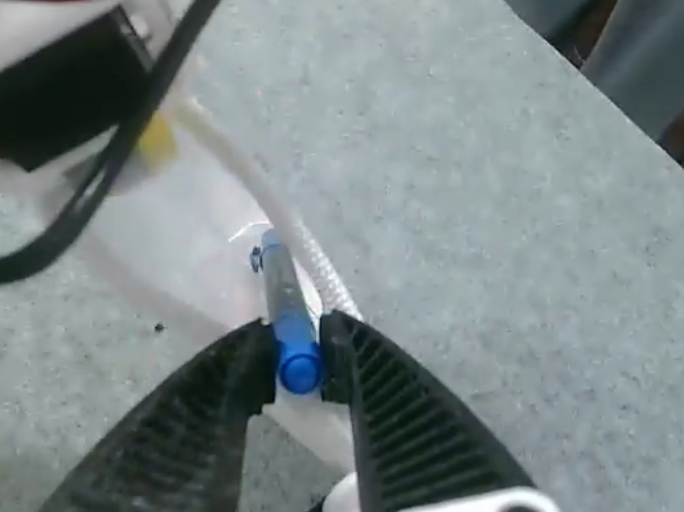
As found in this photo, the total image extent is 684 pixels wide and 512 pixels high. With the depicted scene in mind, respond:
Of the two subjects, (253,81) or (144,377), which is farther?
(253,81)

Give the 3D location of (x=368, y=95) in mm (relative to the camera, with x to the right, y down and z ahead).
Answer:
(17, -106, 397)

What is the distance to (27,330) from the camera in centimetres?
28.3

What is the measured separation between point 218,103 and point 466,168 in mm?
162

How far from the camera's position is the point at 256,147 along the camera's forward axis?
0.359m

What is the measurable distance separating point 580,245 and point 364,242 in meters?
0.142

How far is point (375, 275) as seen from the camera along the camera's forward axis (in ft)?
1.116

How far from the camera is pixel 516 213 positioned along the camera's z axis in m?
0.384

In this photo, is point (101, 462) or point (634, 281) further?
point (634, 281)

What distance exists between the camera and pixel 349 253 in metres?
0.343

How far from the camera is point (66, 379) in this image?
278 millimetres

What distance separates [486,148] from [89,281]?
258mm

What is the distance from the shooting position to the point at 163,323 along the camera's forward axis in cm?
29.9

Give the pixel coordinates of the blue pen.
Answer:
[293,339]

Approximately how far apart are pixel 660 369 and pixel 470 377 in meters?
0.122

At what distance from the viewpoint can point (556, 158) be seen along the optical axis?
1.353 ft

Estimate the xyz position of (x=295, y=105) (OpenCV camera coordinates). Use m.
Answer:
(-0.029, -0.096, 0.380)

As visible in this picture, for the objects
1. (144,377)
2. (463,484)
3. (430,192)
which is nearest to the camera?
(463,484)
